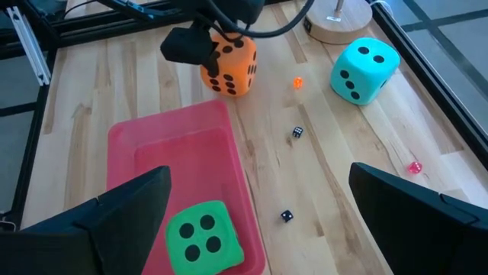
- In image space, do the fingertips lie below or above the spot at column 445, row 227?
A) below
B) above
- B
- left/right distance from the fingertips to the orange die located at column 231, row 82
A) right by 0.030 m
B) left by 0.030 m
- B
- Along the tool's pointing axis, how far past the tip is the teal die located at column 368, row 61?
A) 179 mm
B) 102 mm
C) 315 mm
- C
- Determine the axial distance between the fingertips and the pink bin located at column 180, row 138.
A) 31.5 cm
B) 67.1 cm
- A
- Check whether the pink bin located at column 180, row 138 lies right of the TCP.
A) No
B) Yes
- A
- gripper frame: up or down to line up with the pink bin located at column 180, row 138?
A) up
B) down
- B
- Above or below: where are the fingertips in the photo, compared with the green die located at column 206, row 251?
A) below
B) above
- B
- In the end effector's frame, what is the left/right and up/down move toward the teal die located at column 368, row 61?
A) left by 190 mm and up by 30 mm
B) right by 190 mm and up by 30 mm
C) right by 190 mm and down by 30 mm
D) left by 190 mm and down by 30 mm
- B
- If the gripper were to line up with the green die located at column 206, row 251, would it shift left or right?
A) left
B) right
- A
